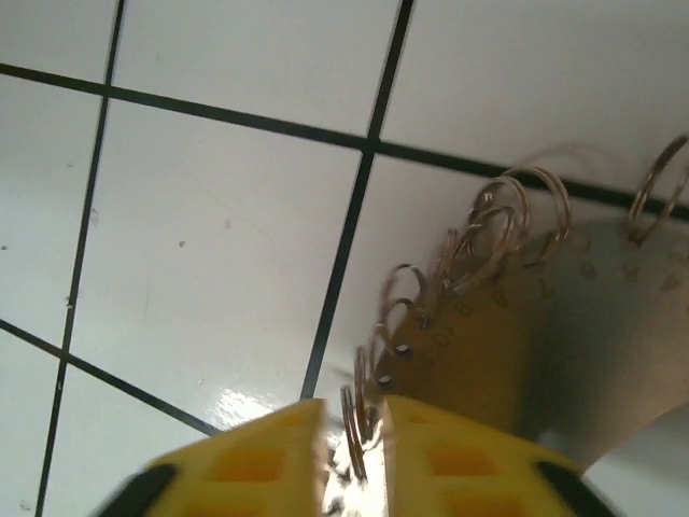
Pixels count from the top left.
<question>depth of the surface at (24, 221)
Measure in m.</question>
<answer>0.166</answer>
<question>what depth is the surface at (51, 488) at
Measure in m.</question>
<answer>0.170</answer>
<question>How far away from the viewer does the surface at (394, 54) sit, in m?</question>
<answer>0.112</answer>
